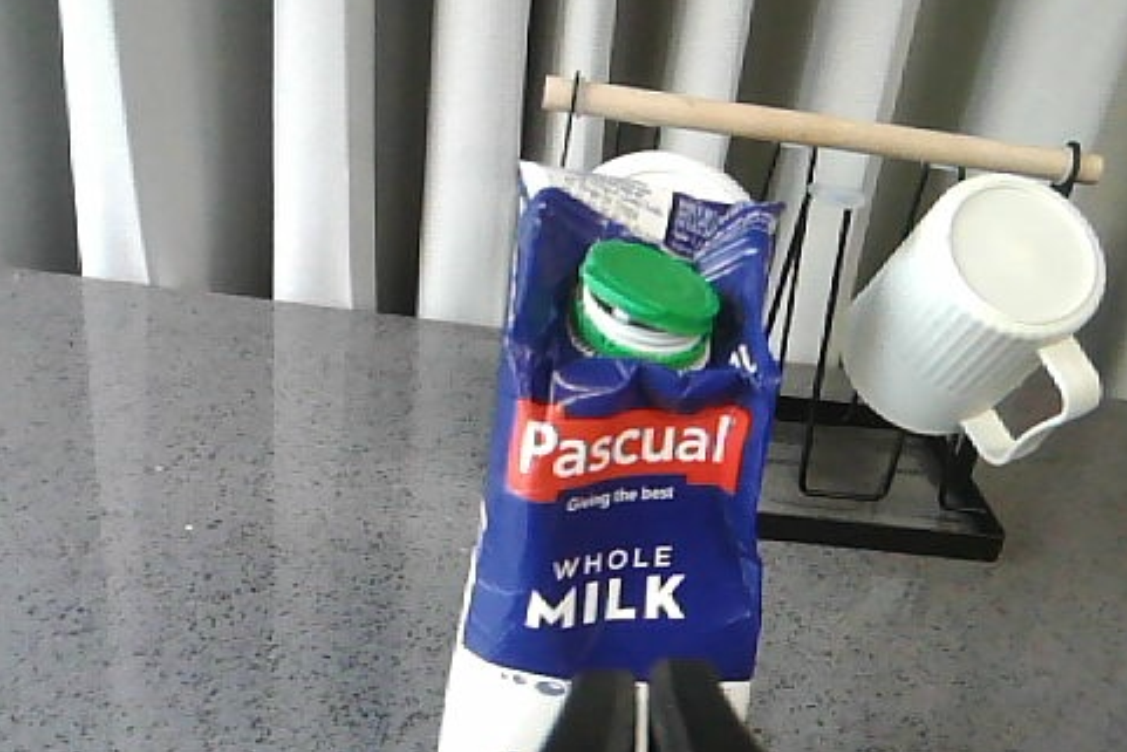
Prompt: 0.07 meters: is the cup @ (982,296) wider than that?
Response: yep

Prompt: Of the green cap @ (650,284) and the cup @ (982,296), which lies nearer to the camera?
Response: the green cap

